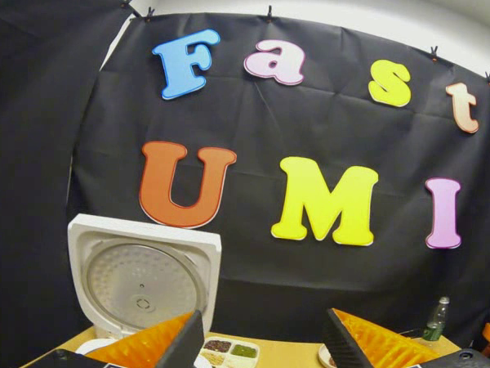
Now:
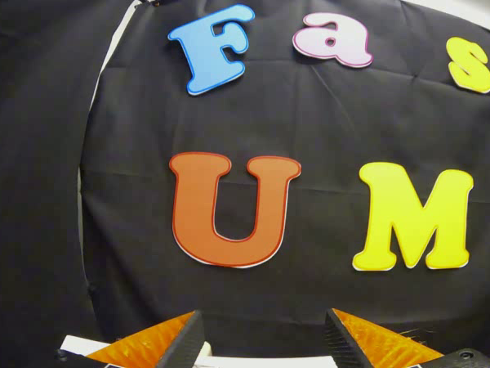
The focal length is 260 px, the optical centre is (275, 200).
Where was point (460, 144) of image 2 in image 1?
[369, 147]
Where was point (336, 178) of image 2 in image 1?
[263, 167]
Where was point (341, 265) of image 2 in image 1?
[263, 232]
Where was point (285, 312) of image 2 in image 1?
hidden
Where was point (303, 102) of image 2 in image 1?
[244, 110]
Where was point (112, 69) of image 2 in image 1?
[107, 72]
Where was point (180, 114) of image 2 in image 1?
[154, 112]
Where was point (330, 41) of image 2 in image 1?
[272, 63]
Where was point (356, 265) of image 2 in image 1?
[274, 233]
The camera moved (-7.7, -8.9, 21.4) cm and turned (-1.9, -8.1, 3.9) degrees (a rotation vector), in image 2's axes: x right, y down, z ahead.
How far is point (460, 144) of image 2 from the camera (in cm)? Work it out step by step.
In image 1: (369, 147)
Lens distortion: too large to triangulate
Depth by eye ≈ 56.3 cm
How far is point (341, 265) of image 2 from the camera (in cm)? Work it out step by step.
In image 1: (263, 232)
Lens distortion: too large to triangulate
Depth by eye ≈ 56.7 cm
